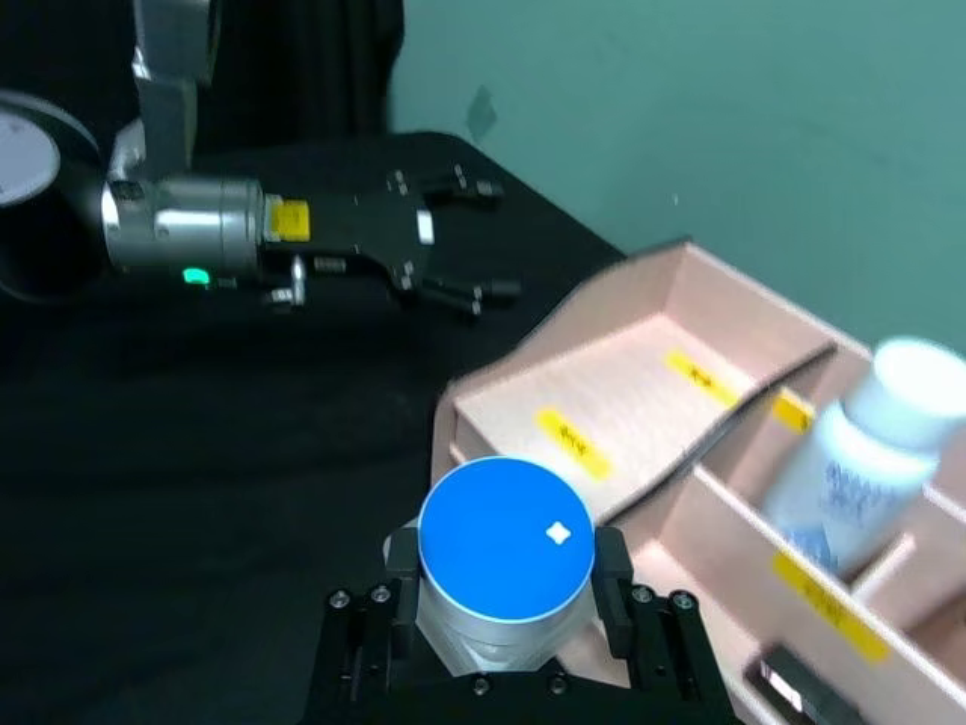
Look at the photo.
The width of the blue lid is 45 mm.
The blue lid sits 155 mm from the camera.
